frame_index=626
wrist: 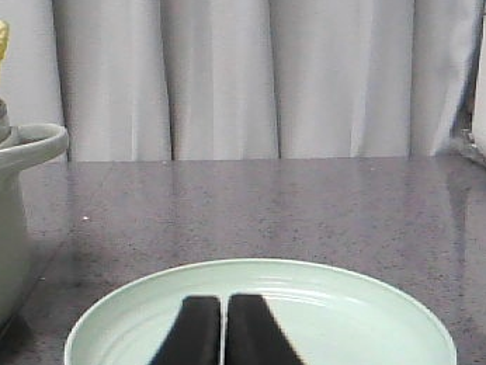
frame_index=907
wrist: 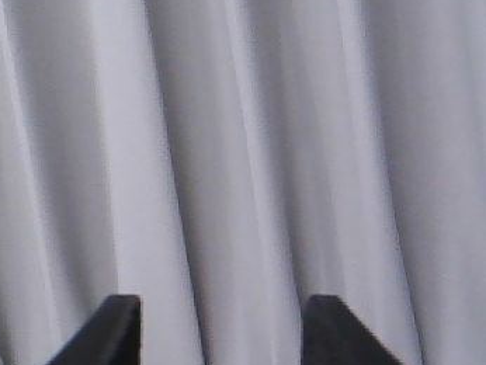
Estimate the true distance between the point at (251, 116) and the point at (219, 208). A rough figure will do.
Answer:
5 inches.
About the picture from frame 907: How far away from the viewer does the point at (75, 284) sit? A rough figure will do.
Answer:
33 inches.
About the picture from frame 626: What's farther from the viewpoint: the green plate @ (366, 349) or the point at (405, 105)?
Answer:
The point at (405, 105).
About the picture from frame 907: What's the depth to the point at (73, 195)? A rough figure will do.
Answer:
33 inches.
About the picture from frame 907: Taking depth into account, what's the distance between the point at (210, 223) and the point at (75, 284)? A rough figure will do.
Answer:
7 inches.
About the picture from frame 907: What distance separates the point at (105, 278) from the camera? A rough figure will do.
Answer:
34 inches.
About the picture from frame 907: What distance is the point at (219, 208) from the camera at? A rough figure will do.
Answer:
32 inches.
